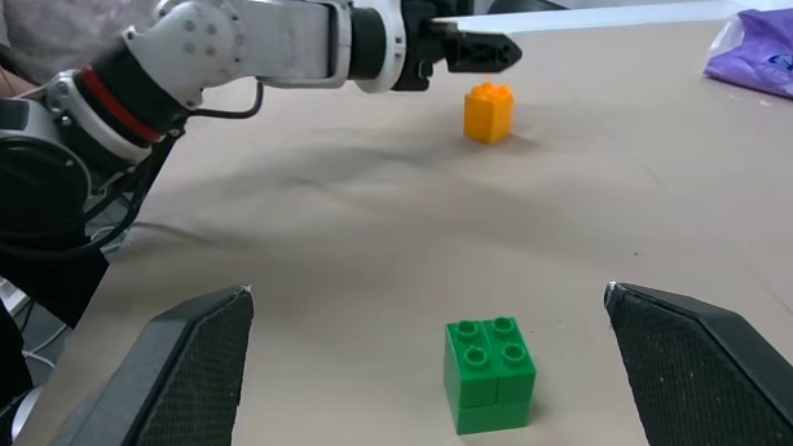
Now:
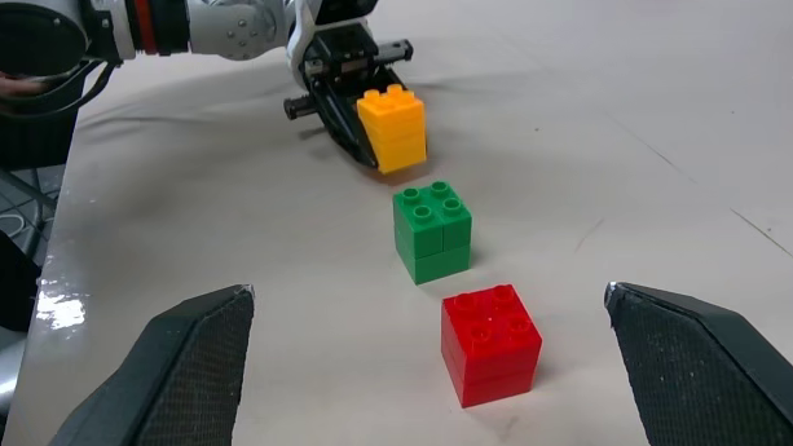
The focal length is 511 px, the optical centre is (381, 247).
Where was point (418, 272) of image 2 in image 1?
[460, 415]
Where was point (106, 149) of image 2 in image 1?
[181, 200]
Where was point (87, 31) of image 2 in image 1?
moved
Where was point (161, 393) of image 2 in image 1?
on the gripper
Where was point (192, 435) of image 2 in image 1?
on the gripper
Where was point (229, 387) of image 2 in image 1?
on the gripper
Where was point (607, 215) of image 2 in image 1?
hidden
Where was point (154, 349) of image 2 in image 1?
on the gripper
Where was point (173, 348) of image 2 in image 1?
on the gripper
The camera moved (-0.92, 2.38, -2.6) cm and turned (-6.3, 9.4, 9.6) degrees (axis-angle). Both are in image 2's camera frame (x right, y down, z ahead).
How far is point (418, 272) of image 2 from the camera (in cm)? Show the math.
Same point in image 1: (460, 415)
Lens distortion: small
Corrected for the turn = (460, 415) rotated by (6.3, -9.4, -9.6) degrees = (396, 345)
Parallax in y = 345 − 272 = 73 px
Pixels from centre = 345 − 247 = 98 px
Depth = (focal length × move down − pixels from centre × move ahead) / parallax = (511 × 2.38 − 98 × (-2.6)) / 73 = (1216.18 − (-254.8)) / 73 = 1470.98 / 73 = 20.2 cm
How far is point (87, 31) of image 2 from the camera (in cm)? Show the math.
Same point in image 1: it moved, so can't triangulate
Estimated depth ≈ 25.3 cm
